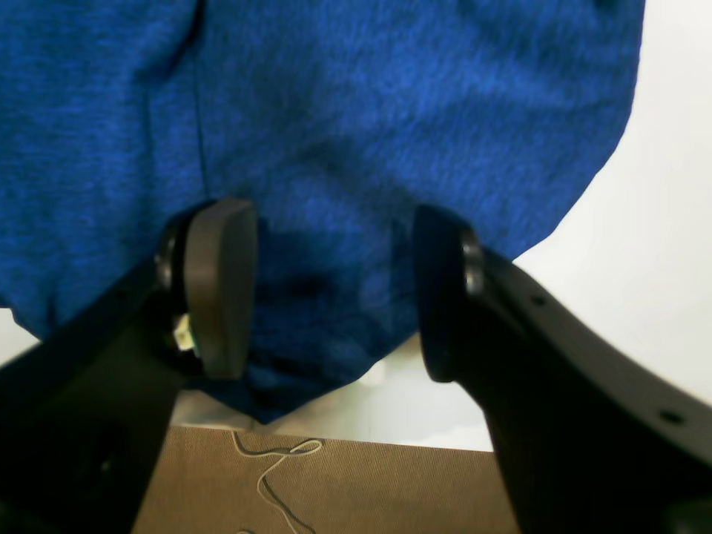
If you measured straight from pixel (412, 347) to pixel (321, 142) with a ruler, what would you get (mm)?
I get 99 millimeters.
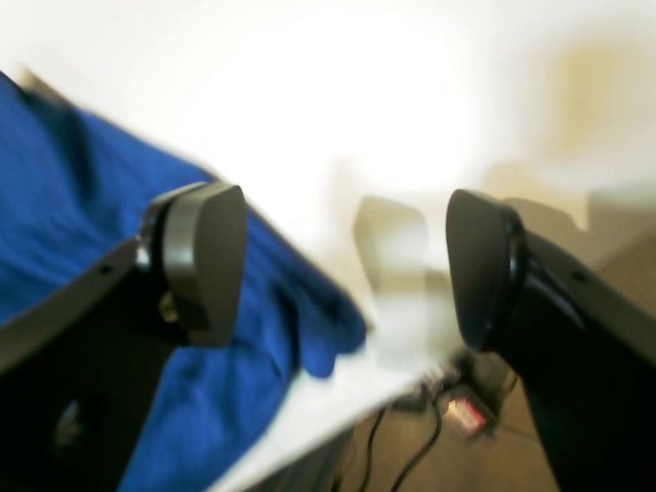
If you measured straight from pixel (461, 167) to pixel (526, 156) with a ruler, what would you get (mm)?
I get 25 millimeters.
